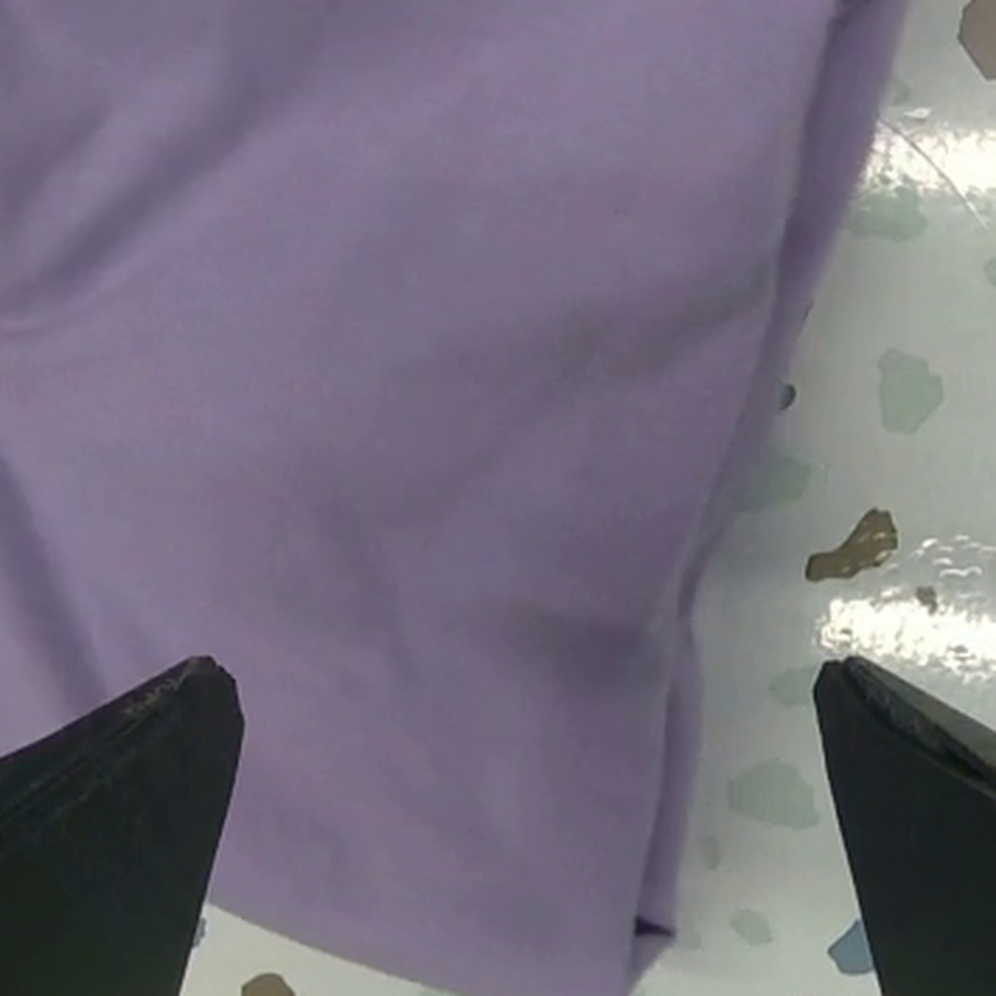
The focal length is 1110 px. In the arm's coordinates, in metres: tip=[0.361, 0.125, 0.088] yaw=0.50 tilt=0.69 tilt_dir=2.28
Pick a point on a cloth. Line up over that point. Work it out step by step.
Cloth: pixel (363, 211)
Going straight down, the gripper lands at: (576, 591)
Offset right in the image ≈ -0.036 m
Offset up in the image ≈ 0.066 m
Image right, in the arm's axes = (cos(yaw), sin(yaw)) = (cos(0.50), sin(0.50)) = (0.878, 0.479)
Image up, in the arm's axes = (-sin(yaw), cos(yaw)) = (-0.479, 0.878)
Move = offset right · image right + offset up · image up = -0.036 · (0.878, 0.479) + 0.066 · (-0.479, 0.878) = (-0.063, 0.041) m
Target = tip + move = (0.361, 0.125) + (-0.063, 0.041) = (0.298, 0.166) m
Length of the move = √((-0.063)² + 0.041²) = 0.075 m
Lined up before moving (within 0.02 m)? 0.075 ≥ 0.02, so no
